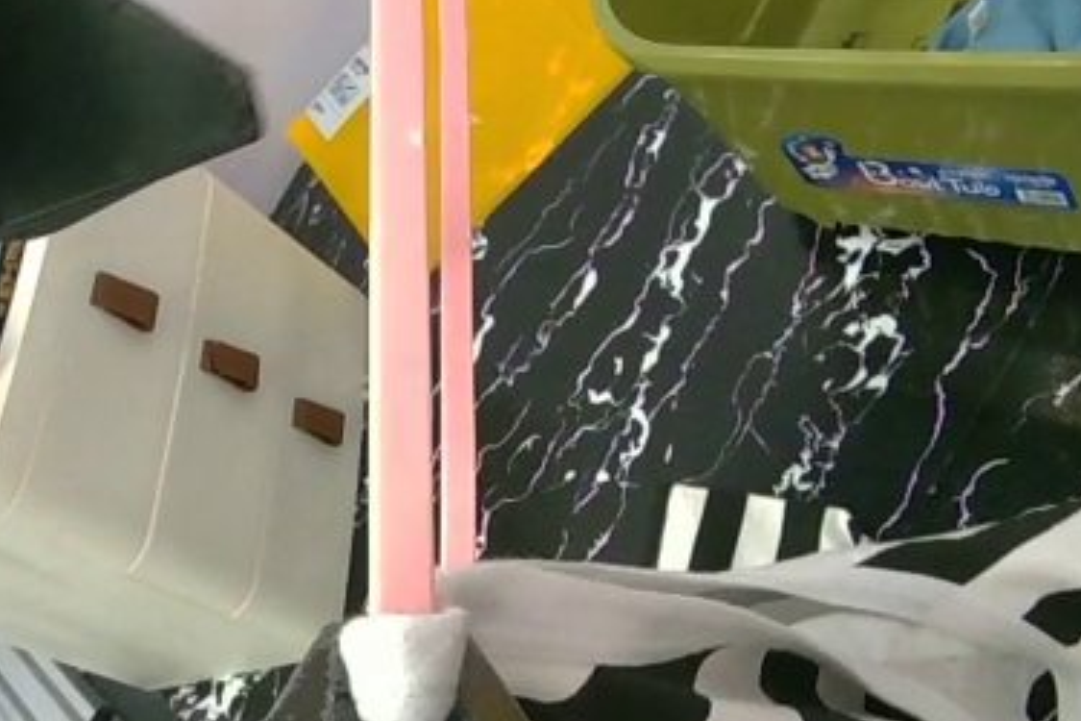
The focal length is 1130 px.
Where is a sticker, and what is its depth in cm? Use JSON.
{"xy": [817, 157], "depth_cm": 49.2}
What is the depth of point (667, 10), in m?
0.534
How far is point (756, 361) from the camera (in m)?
0.579
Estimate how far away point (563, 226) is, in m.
0.704
